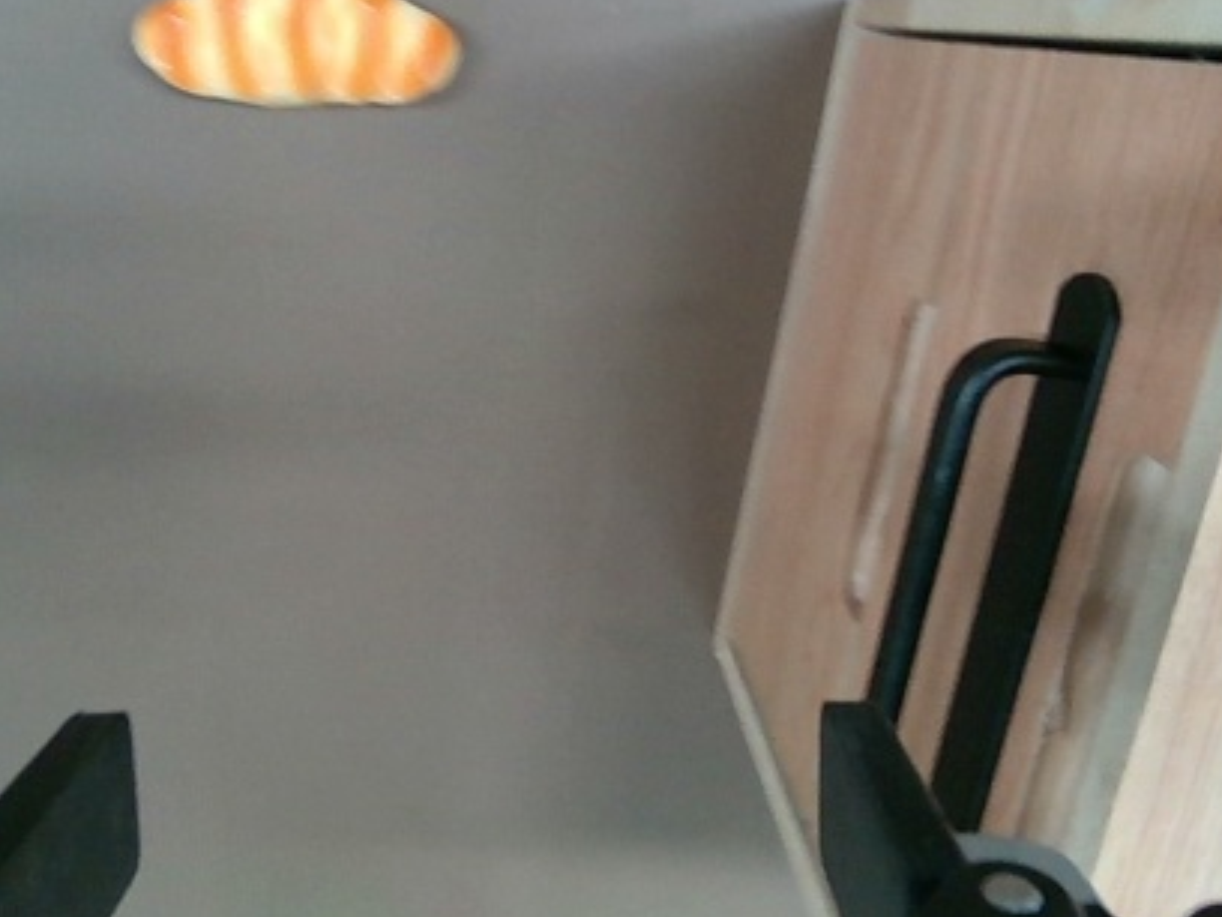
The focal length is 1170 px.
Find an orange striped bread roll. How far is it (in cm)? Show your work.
Location: (292, 28)
Edges: (136, 32), (450, 32)
Apparent span = 450 − 136 = 314 px
True span ≈ 13.5 cm
Distance from the camera = focal length × true span / apparent span = 1170 × 13.5 / 314 = 50.3 cm
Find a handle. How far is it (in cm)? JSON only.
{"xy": [1070, 364], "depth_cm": 30.6}
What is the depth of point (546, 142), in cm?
54.6
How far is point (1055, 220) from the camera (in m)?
0.332
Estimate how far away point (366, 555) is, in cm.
59.0
